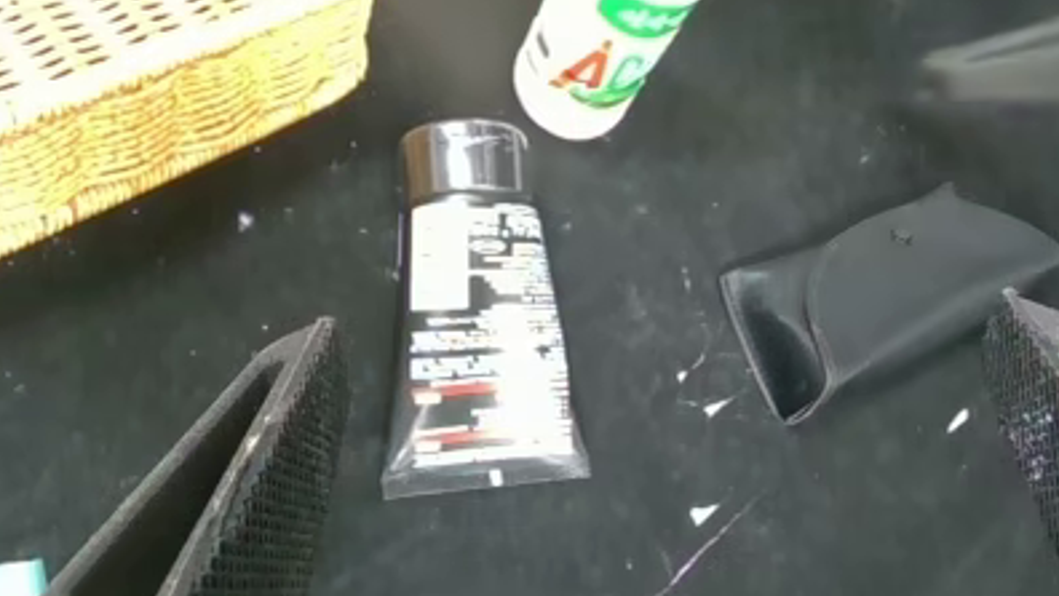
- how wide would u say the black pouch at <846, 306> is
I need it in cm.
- Approximately 6.4 cm
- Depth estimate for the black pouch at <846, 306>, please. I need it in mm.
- Approximately 369 mm
